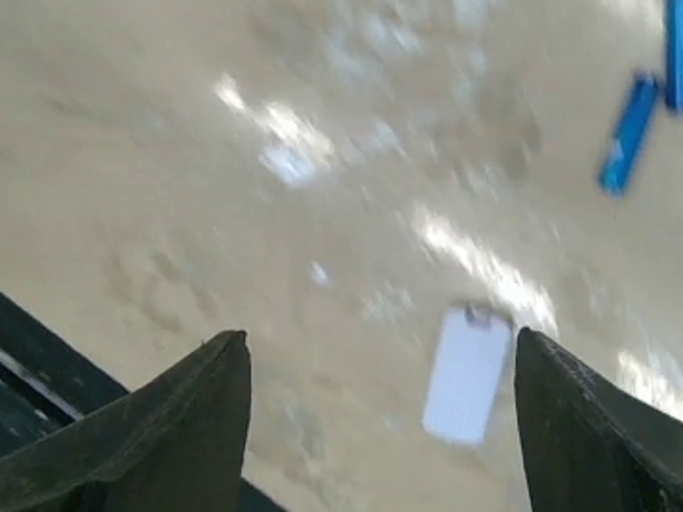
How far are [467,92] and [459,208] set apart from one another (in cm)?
4.5

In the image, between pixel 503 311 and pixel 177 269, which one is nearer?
pixel 503 311

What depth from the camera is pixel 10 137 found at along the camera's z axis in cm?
35.7

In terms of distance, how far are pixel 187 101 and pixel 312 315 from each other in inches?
4.17

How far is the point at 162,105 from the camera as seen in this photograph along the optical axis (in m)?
0.33

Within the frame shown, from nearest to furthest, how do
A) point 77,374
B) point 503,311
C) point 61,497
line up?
point 61,497
point 503,311
point 77,374

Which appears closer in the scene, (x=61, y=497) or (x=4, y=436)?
(x=61, y=497)

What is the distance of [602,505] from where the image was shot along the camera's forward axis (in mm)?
86

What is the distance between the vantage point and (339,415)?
1.099 ft

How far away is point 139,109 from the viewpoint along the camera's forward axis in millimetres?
332

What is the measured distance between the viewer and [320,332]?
0.33 meters

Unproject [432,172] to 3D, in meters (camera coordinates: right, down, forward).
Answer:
(0.037, -0.033, 0.297)

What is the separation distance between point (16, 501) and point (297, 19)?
26.1 centimetres

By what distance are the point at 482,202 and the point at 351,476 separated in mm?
140

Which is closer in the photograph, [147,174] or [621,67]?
[621,67]

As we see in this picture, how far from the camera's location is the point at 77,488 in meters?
0.07

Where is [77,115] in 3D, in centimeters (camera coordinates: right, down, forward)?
(-11.8, -6.3, 34.3)

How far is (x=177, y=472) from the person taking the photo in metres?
0.10

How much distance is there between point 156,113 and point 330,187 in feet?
0.28

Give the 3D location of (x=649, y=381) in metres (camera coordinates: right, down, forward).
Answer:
(0.122, 0.050, 0.288)

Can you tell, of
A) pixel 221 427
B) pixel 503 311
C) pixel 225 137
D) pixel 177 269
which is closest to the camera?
pixel 221 427

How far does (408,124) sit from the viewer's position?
296 millimetres

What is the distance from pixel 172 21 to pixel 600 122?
18.0cm
